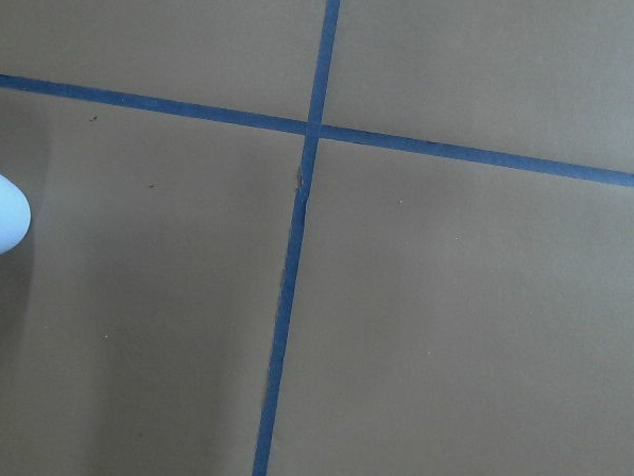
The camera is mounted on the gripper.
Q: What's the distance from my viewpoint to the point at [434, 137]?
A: 36.8 cm
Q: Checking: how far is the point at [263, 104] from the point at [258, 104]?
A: 0.4 cm
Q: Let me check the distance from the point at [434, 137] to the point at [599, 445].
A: 26.1 cm
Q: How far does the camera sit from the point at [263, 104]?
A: 36.4 cm
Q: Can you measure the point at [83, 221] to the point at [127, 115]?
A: 8.4 cm
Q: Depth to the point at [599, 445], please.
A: 36.5 cm
